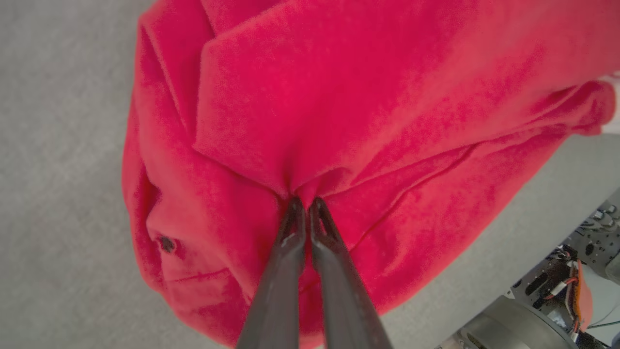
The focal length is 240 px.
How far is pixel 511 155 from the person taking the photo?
0.130m

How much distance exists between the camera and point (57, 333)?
117 millimetres

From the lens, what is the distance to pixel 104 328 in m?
0.120

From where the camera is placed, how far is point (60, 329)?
0.381 feet

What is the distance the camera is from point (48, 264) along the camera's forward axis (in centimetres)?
10.0

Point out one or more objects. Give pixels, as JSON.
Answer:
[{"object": "garment", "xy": [339, 97]}]

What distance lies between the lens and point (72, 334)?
0.117 m

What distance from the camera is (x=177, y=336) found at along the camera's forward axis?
0.127m
